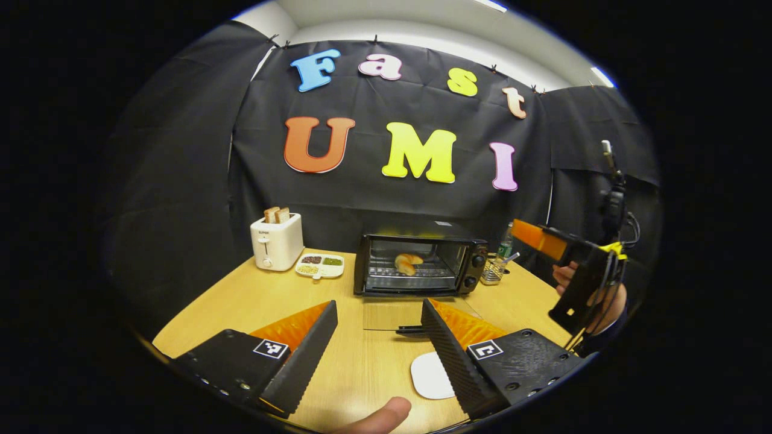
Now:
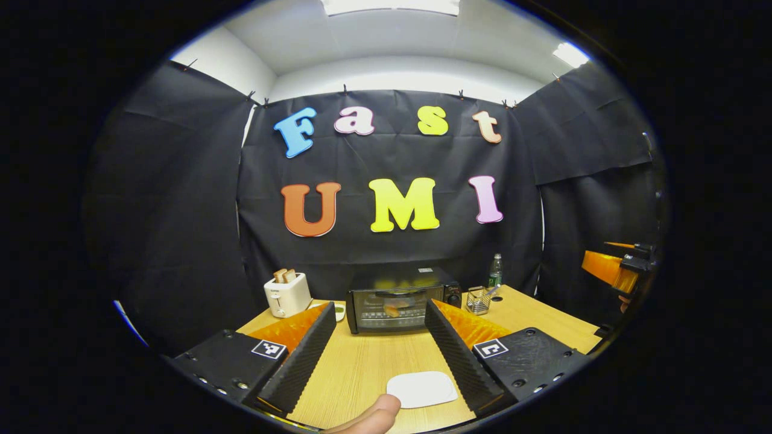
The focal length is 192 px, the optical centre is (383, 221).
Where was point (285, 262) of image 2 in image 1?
[278, 201]
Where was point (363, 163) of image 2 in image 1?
[384, 105]
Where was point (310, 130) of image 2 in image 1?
[330, 68]
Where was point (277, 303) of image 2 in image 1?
[264, 249]
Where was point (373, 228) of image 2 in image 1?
[384, 171]
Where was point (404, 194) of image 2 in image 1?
[423, 142]
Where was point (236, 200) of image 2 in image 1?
[233, 132]
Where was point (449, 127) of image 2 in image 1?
[478, 91]
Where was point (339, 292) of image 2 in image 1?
[336, 240]
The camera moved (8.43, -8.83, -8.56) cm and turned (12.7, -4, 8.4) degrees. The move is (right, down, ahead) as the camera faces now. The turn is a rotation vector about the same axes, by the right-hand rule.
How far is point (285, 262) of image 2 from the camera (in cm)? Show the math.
In image 1: (278, 201)
Lens distortion: too large to triangulate
Estimated depth ≈ 83.4 cm
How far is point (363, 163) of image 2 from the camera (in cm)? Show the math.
In image 1: (384, 105)
Lens distortion: too large to triangulate
Estimated depth ≈ 91.0 cm
